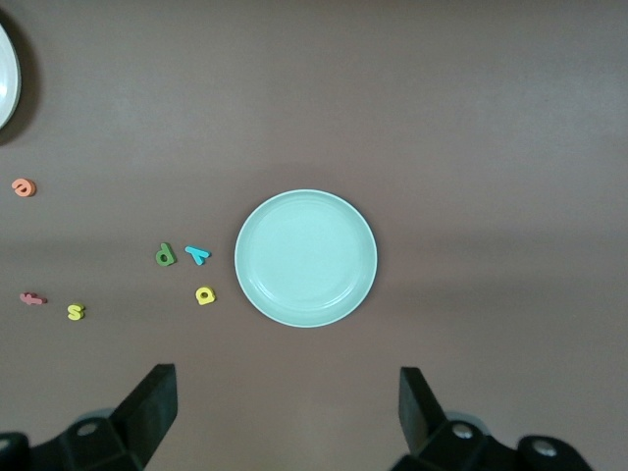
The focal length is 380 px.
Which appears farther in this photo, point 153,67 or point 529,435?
point 529,435

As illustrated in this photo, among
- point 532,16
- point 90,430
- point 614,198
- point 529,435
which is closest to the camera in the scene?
point 90,430

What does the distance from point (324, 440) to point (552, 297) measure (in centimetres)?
41.8

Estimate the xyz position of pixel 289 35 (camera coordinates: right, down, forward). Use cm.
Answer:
(-3.5, -26.5, 49.6)

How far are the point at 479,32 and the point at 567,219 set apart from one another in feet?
0.934

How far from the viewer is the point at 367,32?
49.3 centimetres

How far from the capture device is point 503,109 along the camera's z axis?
0.508 meters

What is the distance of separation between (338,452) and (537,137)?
56.6 centimetres

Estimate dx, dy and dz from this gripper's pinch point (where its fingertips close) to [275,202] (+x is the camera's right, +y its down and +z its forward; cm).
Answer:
(-4.6, -10.7, 35.8)

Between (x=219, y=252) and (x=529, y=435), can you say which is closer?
(x=219, y=252)

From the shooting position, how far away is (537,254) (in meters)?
0.546

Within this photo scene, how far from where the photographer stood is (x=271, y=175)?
533 mm

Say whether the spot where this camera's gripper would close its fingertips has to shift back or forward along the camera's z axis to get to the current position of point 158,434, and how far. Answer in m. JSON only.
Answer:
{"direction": "back", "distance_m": 0.031}

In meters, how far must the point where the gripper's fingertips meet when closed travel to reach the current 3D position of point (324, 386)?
0.466

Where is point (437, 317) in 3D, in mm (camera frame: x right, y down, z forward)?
(181, 120, 568)

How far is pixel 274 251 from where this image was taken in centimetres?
54.9

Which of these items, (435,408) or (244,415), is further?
(244,415)

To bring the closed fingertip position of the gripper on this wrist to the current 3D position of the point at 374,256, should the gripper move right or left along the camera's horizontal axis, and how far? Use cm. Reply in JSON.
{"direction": "right", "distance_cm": 9.1}

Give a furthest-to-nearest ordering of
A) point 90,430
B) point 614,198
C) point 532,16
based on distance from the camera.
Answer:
1. point 614,198
2. point 532,16
3. point 90,430

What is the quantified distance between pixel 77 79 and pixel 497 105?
572 millimetres

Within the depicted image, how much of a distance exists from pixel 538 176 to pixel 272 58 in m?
0.398

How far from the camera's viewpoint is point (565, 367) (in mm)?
578

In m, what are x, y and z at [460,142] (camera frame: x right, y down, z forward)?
(0.197, -0.129, 0.518)

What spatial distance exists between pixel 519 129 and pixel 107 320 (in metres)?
0.663

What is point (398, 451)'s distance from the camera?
2.016ft

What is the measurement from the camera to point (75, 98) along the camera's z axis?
1.700 feet

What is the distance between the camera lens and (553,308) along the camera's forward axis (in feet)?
1.840
